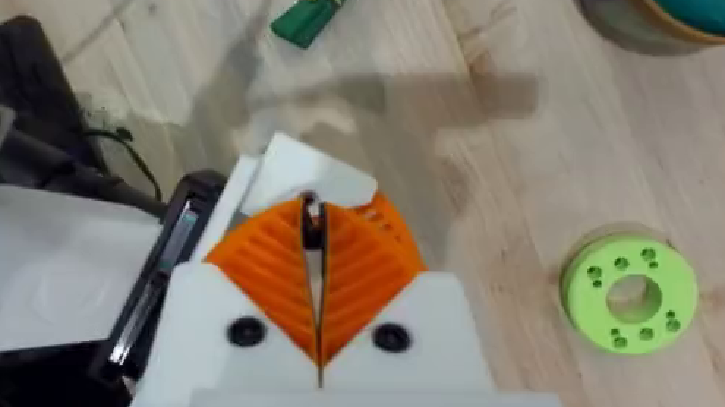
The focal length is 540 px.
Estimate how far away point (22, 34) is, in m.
0.41
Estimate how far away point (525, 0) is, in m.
0.38
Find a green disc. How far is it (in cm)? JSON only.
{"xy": [637, 328], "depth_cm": 38.9}
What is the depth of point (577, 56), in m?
0.38
